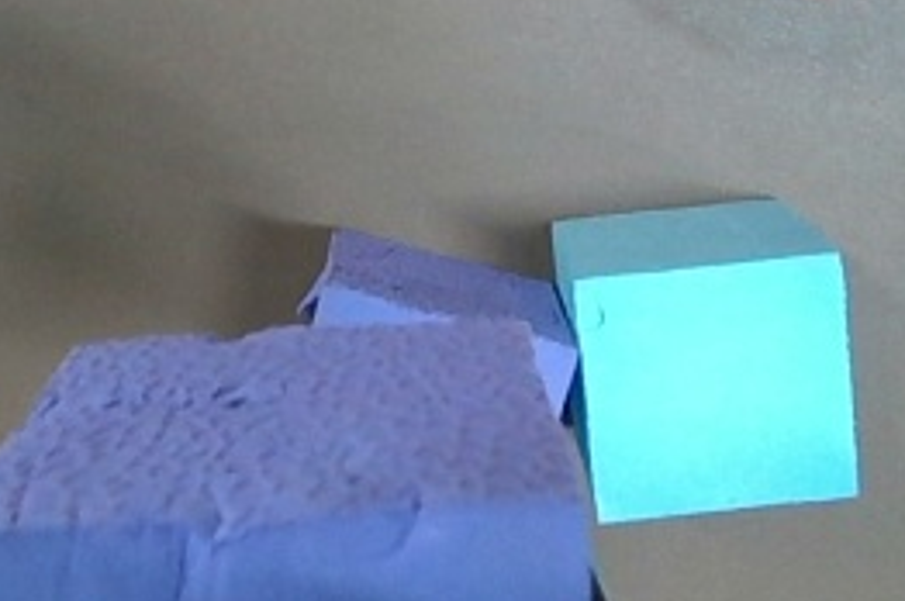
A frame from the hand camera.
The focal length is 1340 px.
Operator: How wide does the light blue block at (x=709, y=319) measure in inches? Tell me briefly.
Robot: Best guess: 2.4 inches.
Operator: I want to know how far the purple block at (x=264, y=578) is from the camera. Measure in inches. Tell me briefly.
Robot: The purple block at (x=264, y=578) sits about 4.6 inches away.
